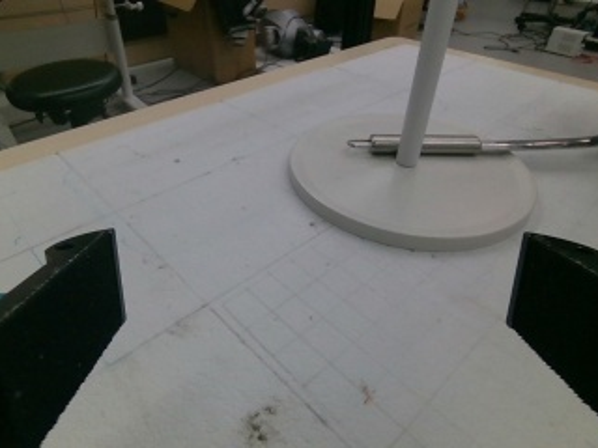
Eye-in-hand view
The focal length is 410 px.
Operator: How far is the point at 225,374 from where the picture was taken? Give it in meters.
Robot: Approximately 0.211 meters.
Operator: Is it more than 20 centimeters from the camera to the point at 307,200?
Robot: Yep.
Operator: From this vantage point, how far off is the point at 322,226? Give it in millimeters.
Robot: Approximately 312 millimeters.
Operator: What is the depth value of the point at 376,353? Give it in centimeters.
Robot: Approximately 22.6 centimeters.
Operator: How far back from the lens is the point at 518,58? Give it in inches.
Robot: Approximately 103.4 inches.
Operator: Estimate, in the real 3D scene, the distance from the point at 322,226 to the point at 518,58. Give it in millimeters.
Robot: Approximately 2882 millimeters.
